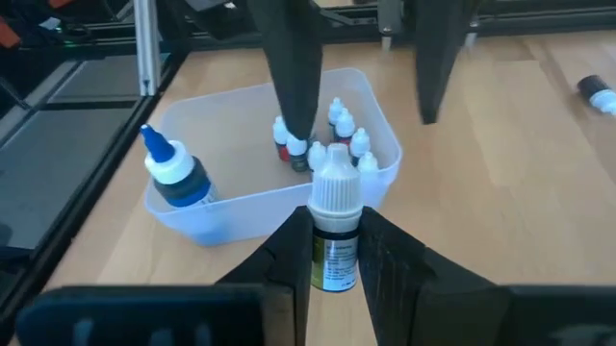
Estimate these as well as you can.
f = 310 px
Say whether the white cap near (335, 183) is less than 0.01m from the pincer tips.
nope

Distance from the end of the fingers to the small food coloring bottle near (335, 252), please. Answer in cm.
1.6cm

